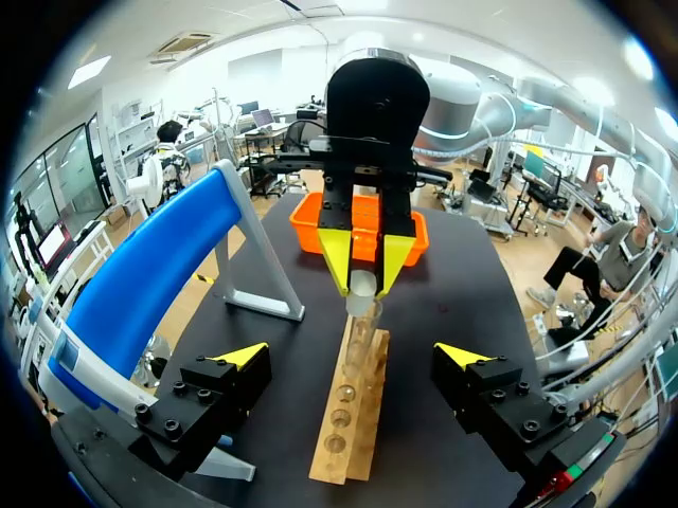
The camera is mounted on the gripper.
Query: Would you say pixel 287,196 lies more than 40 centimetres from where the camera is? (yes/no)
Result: yes
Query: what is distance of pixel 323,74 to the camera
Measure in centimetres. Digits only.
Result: 354.8
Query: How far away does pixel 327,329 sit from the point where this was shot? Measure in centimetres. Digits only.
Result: 37.2
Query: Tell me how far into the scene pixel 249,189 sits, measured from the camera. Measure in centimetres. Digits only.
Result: 233.2
